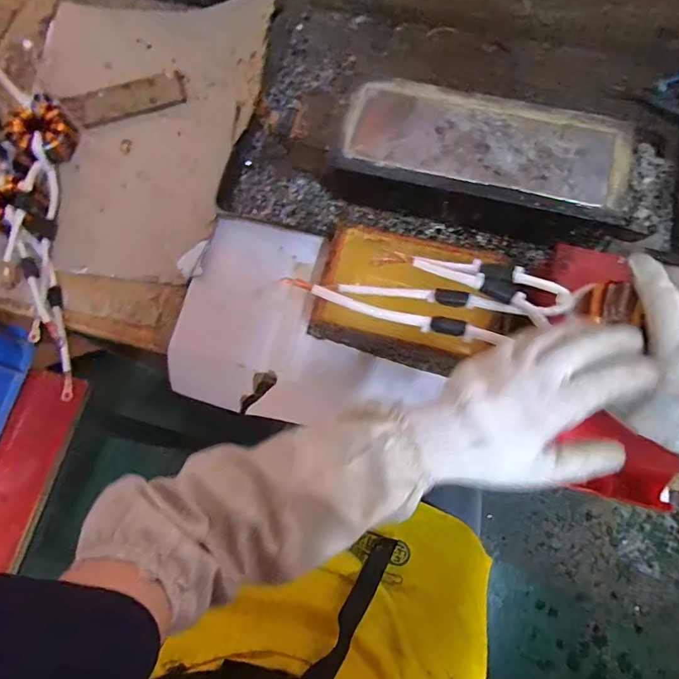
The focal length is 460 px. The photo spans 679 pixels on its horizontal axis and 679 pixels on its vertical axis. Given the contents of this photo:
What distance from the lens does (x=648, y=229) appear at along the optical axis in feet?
1.609

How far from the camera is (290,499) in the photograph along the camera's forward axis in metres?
0.288

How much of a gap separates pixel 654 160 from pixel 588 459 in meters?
0.419

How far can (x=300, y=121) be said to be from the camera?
0.577 metres

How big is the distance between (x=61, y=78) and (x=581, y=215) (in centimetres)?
78.5

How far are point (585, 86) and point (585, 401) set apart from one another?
580 millimetres

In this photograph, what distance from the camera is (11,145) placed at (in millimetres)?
671

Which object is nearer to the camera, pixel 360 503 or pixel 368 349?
pixel 360 503

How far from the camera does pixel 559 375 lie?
28.3 centimetres

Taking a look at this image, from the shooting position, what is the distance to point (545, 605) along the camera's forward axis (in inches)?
44.47

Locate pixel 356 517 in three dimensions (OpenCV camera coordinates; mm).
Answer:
(11, 113, 286)

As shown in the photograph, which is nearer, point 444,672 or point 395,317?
point 395,317

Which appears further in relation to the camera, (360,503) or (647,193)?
(647,193)

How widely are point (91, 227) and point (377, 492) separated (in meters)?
0.587

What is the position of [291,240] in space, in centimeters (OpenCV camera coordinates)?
(-6.0, -12.9, 61.0)

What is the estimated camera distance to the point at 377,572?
497 millimetres

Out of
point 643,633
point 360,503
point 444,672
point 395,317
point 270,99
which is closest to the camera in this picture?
point 360,503

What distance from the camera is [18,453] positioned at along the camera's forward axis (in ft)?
2.059

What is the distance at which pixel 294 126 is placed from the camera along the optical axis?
0.577 m

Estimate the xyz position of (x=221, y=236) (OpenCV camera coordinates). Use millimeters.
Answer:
(-153, -135, 619)

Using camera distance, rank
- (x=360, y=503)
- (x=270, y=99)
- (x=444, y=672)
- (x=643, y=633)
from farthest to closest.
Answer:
(x=643, y=633), (x=270, y=99), (x=444, y=672), (x=360, y=503)

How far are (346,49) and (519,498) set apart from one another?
110.0 centimetres

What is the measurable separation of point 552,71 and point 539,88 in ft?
0.130
